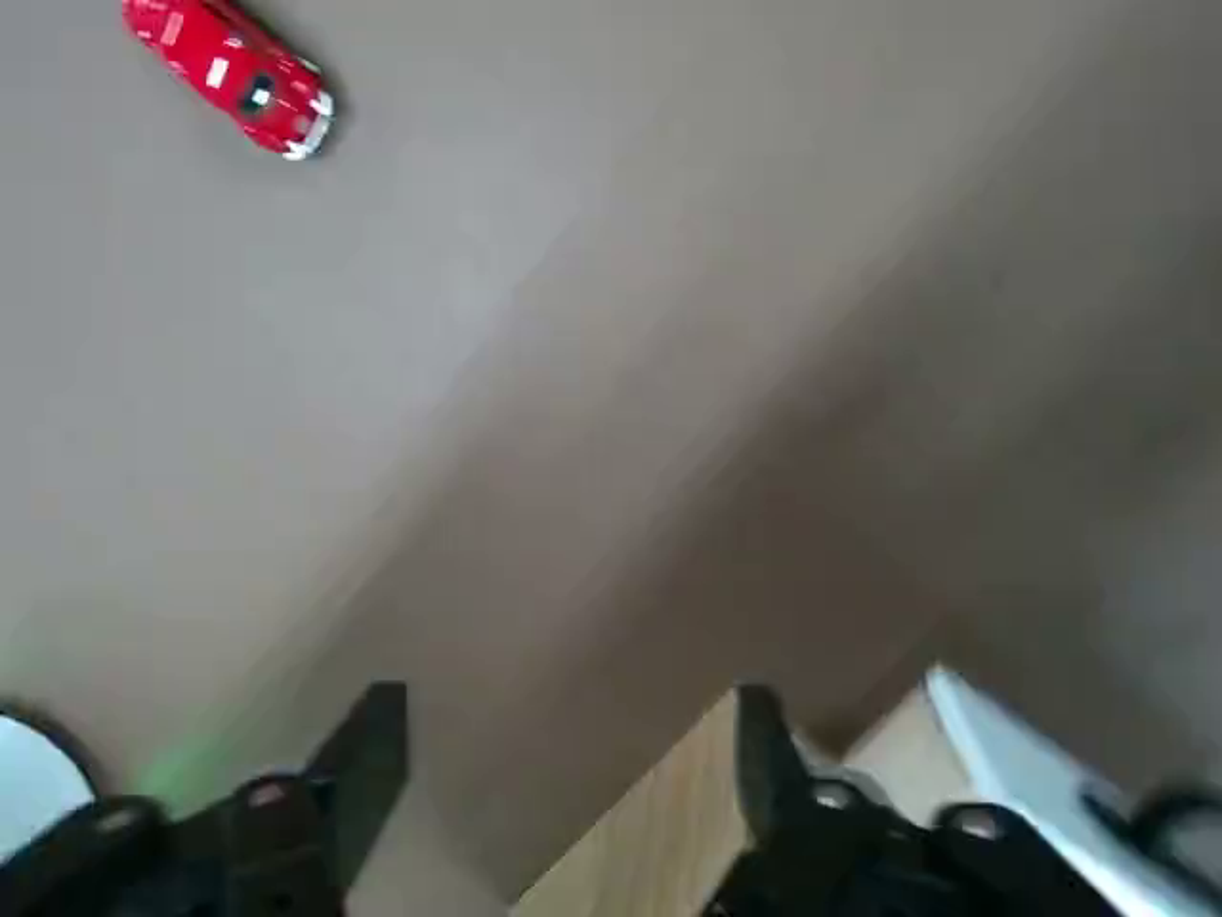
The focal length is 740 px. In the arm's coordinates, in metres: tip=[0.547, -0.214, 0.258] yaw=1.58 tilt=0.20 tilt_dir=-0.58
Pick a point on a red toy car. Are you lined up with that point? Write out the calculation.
Red toy car: at (210, 42)
Where the gripper would land: (660, 426)
Offset right in the image ≈ -0.210 m
Offset up in the image ≈ 0.186 m
Image right, in the arm's axes = (cos(yaw), sin(yaw)) = (cos(1.58), sin(1.58)) = (-0.009, 1.000)
Image up, in the arm's axes = (-sin(yaw), cos(yaw)) = (-1.000, -0.009)
Move = offset right × image right + offset up × image up = -0.210 × (-0.009, 1.000) + 0.186 × (-1.000, -0.009) = (-0.184, -0.212) m
New position = tip + move = (0.547, -0.214) + (-0.184, -0.212) = (0.363, -0.426) m
Distance to move = √((-0.184)² + (-0.212)²) = 0.281 m
Lined up (within 0.02 m)? 0.281 ≥ 0.02, so no
